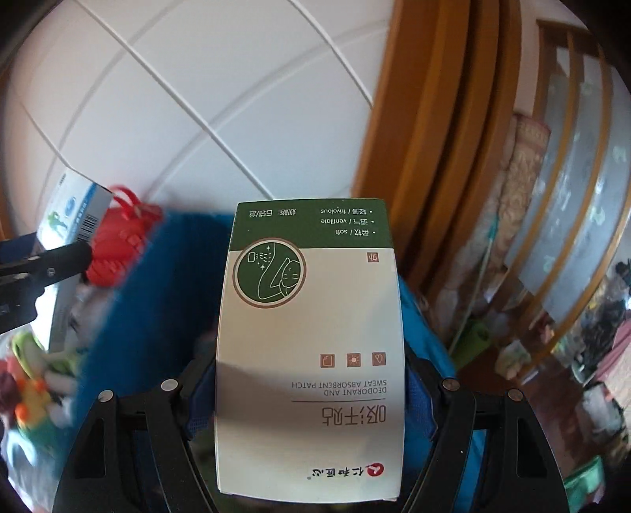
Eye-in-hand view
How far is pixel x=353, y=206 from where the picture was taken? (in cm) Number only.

12.0

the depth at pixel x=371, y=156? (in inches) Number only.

22.5

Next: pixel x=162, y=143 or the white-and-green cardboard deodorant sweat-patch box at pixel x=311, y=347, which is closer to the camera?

white-and-green cardboard deodorant sweat-patch box at pixel x=311, y=347

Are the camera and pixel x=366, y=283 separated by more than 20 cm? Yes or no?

No.

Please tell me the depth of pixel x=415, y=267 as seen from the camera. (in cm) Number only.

79.8

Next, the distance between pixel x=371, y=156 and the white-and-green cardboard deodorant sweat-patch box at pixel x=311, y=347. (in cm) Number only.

59.7

